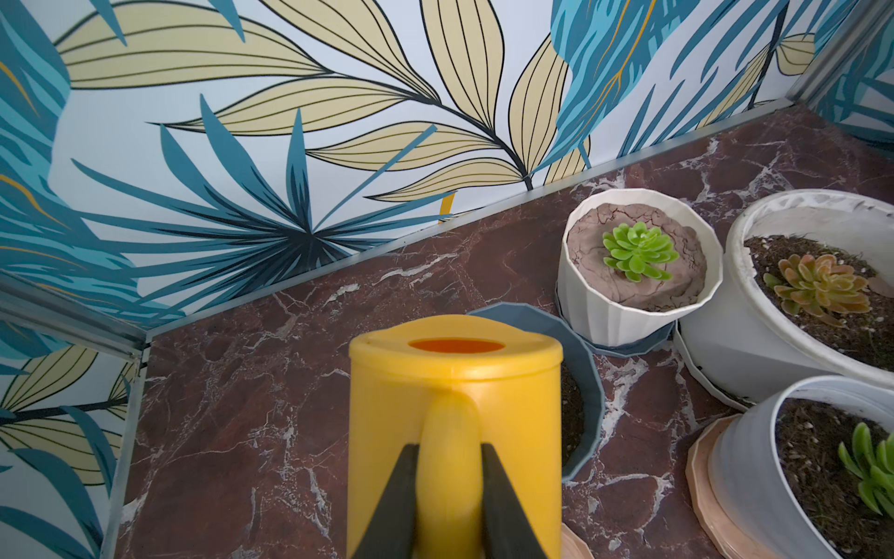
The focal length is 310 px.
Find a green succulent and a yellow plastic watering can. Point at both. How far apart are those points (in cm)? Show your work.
Green succulent: at (638, 247), depth ≈ 31.3 cm
Yellow plastic watering can: at (454, 441), depth ≈ 7.8 cm
Gap across the image ≈ 20.1 cm
Depth gap = 31.3 − 7.8 = 23.5 cm
Total distance = √(gap across the image² + depth gap²) = √(20.1² + 23.5²) = 30.9 cm
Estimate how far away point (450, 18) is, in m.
0.311
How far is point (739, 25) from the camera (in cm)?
42.2
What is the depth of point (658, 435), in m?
0.327
